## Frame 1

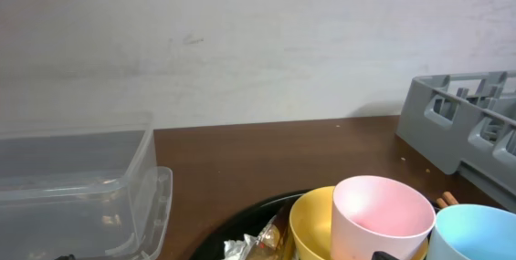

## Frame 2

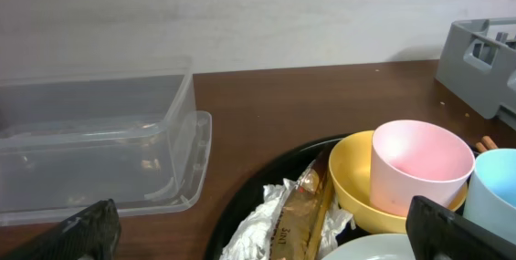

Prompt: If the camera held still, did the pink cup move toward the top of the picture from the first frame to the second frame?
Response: yes

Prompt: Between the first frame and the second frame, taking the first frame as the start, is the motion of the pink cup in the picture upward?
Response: yes

